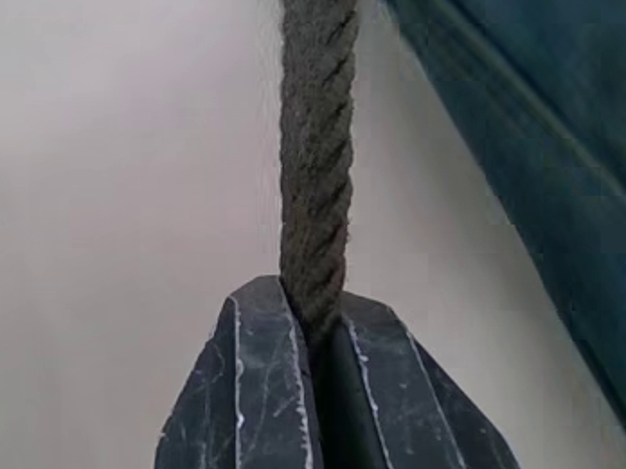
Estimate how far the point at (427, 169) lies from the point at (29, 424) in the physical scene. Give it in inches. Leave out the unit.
5.4
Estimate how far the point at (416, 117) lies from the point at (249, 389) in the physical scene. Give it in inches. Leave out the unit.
5.9
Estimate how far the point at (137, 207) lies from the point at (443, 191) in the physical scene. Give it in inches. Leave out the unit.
3.7
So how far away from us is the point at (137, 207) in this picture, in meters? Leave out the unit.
0.218
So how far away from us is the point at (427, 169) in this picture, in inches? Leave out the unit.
7.9
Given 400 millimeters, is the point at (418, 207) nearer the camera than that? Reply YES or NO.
YES
